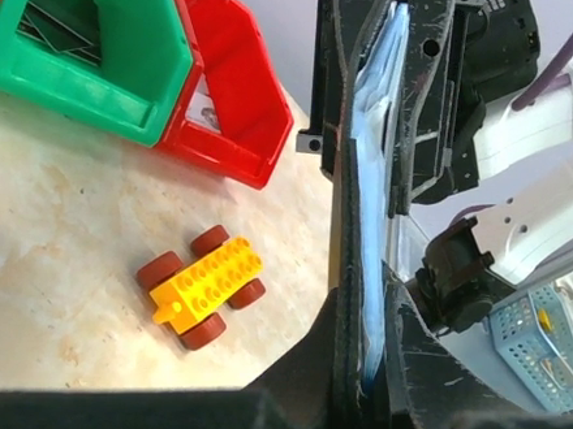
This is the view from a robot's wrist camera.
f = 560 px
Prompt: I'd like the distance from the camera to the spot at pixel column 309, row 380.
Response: 85 mm

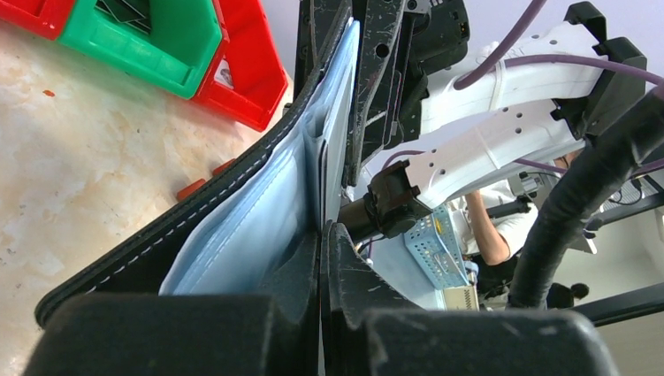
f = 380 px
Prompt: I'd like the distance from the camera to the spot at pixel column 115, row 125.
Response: 304 mm

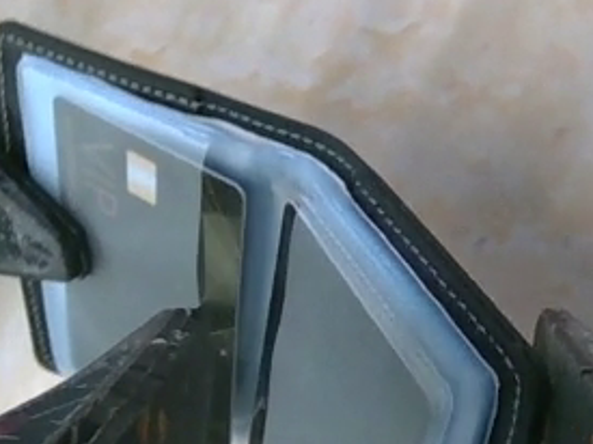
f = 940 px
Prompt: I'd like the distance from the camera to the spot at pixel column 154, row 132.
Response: 196 mm

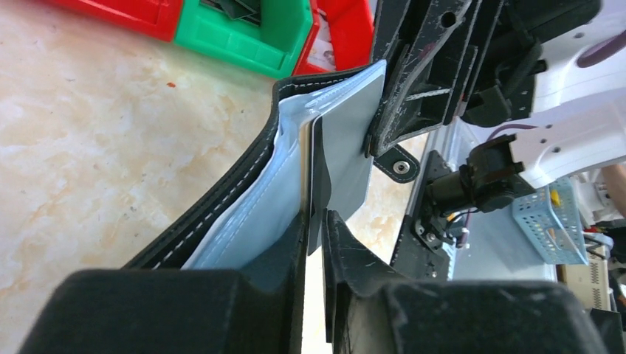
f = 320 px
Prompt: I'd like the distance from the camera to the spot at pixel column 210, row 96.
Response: 312 mm

